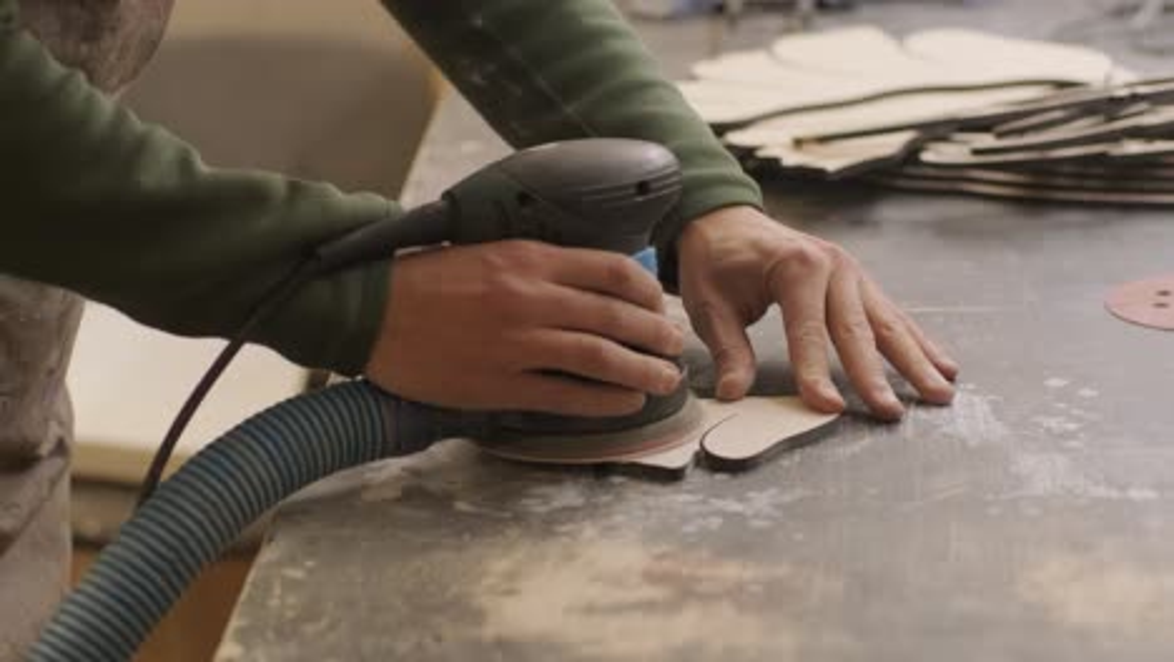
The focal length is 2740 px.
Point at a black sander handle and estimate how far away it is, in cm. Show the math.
Position in the image: (535, 204)
Endpoints: (317, 249), (678, 174)
Apparent size = sqrt((678 - 317)^2 + (249 - 174)^2) = 369 px
Real size ≈ 19.1 cm
Distance = focal length * real size / apparent size = 2740 * 19.1 / 369 = 141.8 cm
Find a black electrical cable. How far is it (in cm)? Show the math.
Position in the image: (292, 284)
Endpoints: (139, 492), (445, 201)
Apparent size = sqrt((445 - 139)^2 + (492 - 201)^2) = 422 px
Real size ≈ 21.8 cm
Distance = focal length * real size / apparent size = 2740 * 21.8 / 422 = 141.5 cm
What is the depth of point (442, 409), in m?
1.439
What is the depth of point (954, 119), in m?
1.938
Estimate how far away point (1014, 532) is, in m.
1.364
